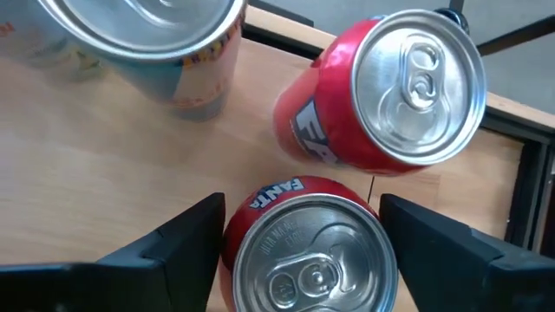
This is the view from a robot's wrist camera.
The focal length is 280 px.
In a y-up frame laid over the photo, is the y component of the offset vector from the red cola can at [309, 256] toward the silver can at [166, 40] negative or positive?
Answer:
positive
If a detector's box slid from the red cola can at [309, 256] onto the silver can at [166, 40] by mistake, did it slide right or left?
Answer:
left
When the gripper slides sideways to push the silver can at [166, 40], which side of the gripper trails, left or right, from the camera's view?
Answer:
right
